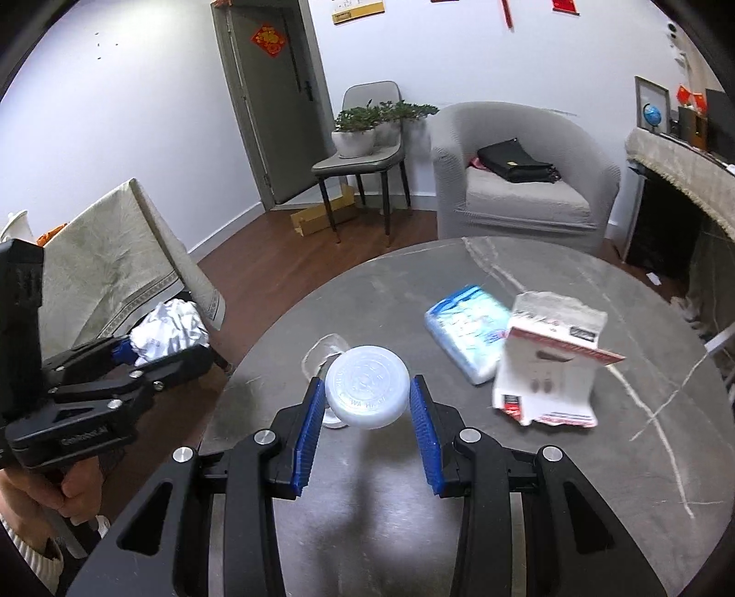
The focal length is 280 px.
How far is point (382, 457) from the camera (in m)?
0.155
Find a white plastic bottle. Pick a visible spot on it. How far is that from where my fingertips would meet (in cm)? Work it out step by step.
Where the fingertips would meet: pixel (369, 387), depth ~ 12.9 cm
White plastic bottle: pixel (368, 391), depth ~ 11.9 cm
Forward = object depth - fingertip depth = 11.9 - 12.9 = -1.0 cm
Right of the fingertips ~ -0.1 cm
Down from the fingertips ~ -0.1 cm
Straight-line distance = sqrt(forward**2 + right**2 + down**2) = sqrt((-1.0)**2 + (-0.1)**2 + (-0.1)**2) = 1.0 cm
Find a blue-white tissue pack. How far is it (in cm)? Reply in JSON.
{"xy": [469, 338], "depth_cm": 18.9}
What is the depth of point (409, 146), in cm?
141.3
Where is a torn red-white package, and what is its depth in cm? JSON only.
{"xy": [549, 372], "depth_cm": 15.8}
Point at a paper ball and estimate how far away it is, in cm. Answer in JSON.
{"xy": [168, 333], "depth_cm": 13.8}
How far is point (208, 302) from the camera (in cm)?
60.5
